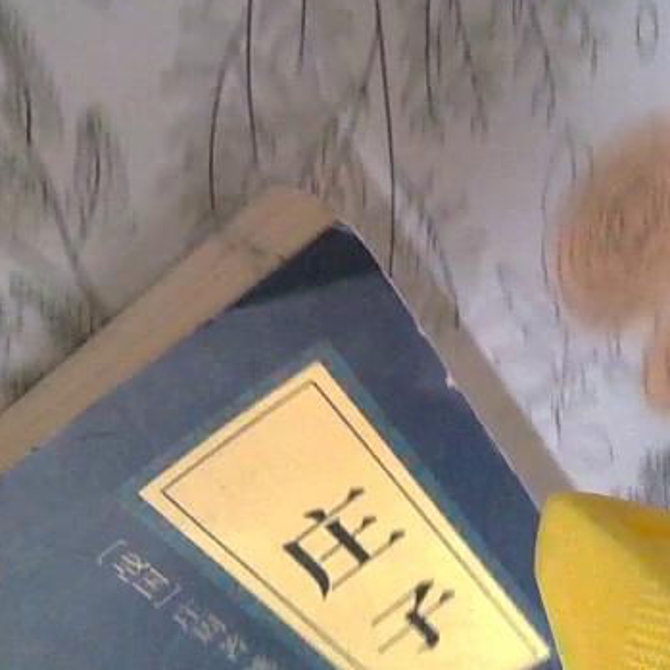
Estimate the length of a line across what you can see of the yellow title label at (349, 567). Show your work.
Real size ~ 3.0 cm
Edges: (283, 621), (430, 503)
Size in the image = sqrt((430 - 283)**2 + (621 - 503)**2) = 189 px
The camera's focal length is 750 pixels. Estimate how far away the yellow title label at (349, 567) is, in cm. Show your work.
Depth = focal length * real size / size in the image = 750 * 3.0 / 189 = 11.9 cm
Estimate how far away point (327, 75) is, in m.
0.101
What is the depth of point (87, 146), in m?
0.092
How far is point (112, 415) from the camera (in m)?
0.097
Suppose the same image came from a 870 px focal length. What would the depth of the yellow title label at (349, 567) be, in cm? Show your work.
Depth = focal length * real size / size in the image = 870 * 3.0 / 189 = 13.8 cm
